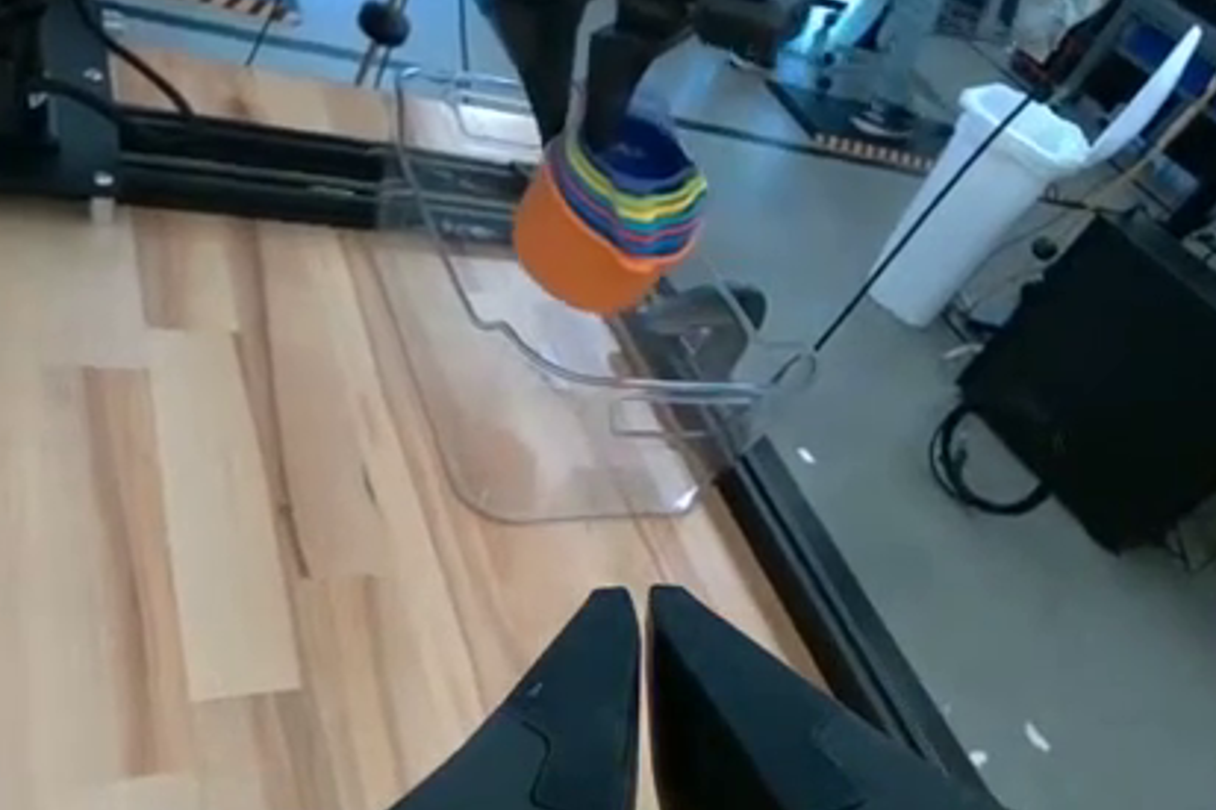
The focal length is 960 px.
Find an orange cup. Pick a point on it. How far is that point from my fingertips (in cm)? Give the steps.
Where the fingertips would meet: at (652, 622), depth ≈ 10.9 cm
Orange cup: at (587, 275), depth ≈ 46.2 cm
Ahead = object depth - fingertip depth = 46.2 - 10.9 = 35.3 cm
Right of the fingertips ≈ 0.3 cm
Down from the fingertips ≈ -10.7 cm
Total distance = √(ahead² + right² + down²) = √(35.3² + 0.3² + (-10.7)²) = 36.9 cm
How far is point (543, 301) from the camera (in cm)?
61.9
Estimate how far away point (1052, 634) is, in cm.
203.3
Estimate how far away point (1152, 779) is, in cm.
183.8
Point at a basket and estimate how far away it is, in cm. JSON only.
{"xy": [596, 410], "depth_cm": 44.1}
